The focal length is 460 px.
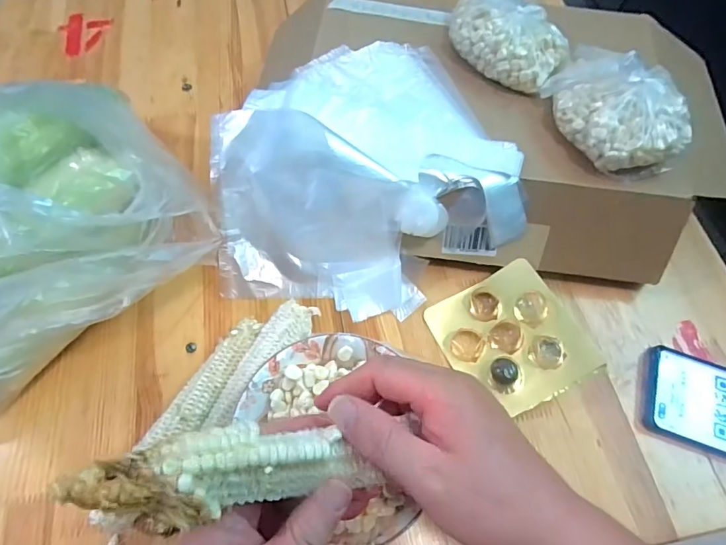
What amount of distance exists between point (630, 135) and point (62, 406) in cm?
52.7

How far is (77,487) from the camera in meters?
0.193

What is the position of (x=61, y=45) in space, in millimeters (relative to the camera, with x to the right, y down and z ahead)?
(-394, -296, 595)

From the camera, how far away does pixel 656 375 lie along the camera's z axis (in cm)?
39.6

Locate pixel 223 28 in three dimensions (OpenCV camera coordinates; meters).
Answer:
(-0.187, -0.328, 0.614)

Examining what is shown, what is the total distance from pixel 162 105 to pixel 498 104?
1.283 feet

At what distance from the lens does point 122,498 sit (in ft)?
0.629

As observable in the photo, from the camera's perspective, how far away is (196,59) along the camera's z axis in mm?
589

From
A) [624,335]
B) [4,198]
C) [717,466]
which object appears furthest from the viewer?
[624,335]

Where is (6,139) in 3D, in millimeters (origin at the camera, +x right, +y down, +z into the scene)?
(-254, -95, 325)

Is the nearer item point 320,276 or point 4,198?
point 4,198

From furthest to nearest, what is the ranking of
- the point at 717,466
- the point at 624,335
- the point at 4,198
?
the point at 624,335 > the point at 717,466 > the point at 4,198

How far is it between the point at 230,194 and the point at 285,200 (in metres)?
0.050

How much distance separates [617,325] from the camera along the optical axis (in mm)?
433

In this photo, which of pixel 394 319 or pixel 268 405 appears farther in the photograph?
pixel 394 319

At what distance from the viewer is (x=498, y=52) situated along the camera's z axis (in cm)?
41.9

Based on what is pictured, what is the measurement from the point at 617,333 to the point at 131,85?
612mm

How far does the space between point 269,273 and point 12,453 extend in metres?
0.252

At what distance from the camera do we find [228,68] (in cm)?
57.7

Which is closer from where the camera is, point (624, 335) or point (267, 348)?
point (267, 348)

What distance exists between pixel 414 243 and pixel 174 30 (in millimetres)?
467

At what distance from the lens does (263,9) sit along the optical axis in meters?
0.623

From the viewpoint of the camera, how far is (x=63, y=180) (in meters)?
0.337
